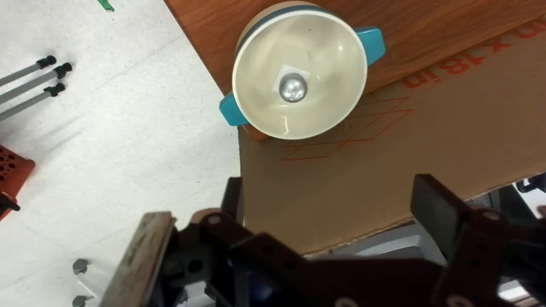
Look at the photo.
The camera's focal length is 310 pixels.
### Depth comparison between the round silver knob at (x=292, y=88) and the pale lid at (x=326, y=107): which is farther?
The farther one is the pale lid.

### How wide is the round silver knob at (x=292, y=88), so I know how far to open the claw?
Just about 25 mm.

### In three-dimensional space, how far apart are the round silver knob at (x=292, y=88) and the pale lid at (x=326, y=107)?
About 56 mm, straight-line.

